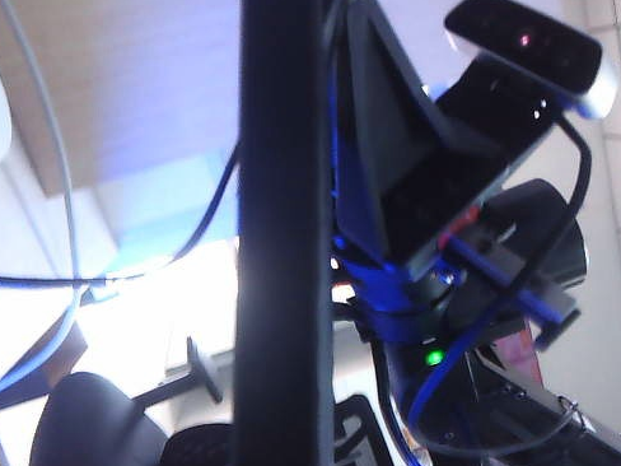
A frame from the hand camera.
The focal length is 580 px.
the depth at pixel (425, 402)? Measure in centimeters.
32.7 centimeters
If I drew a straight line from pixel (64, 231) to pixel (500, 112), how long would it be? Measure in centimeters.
44.1 centimeters
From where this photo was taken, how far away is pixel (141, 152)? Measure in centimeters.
52.7 centimeters
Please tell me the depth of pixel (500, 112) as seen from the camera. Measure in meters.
0.240 meters
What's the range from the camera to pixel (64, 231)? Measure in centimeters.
55.1 centimeters
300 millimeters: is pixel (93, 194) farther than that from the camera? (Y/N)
Y
